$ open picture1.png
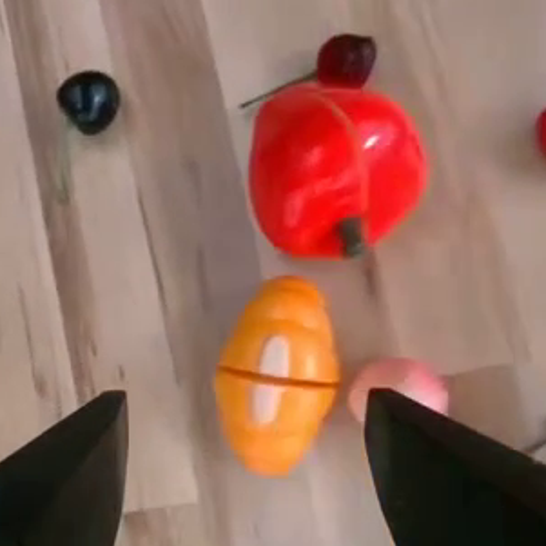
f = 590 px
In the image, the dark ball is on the left.
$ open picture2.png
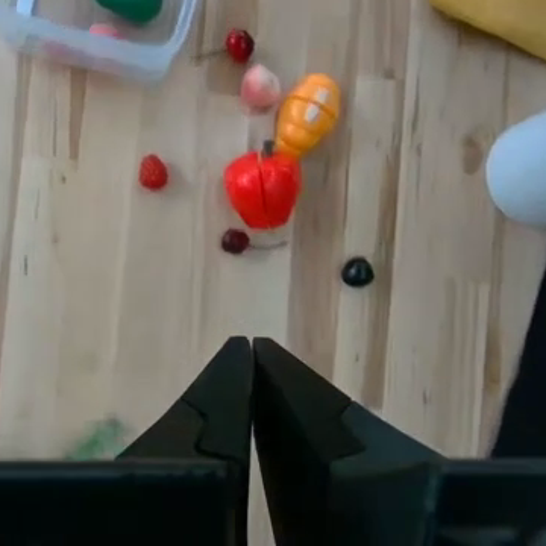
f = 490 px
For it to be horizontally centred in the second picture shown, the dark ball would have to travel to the left.
